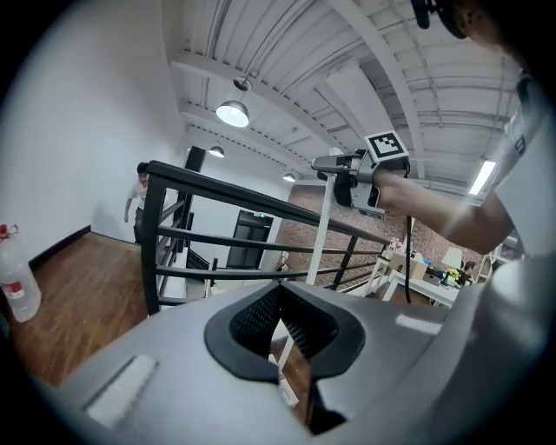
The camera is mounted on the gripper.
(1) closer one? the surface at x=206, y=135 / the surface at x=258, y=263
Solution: The surface at x=206, y=135 sits closer.
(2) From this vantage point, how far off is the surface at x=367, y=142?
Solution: It's about 20 cm away.
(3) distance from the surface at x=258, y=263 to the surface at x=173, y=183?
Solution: Roughly 783 cm in a straight line.
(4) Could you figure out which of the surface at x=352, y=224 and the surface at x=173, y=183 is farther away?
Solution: The surface at x=352, y=224 is more distant.
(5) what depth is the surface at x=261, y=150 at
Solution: About 543 cm from the camera.
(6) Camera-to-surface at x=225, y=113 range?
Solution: Roughly 156 cm.
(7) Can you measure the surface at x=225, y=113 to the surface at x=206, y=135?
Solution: My estimate is 396 cm.
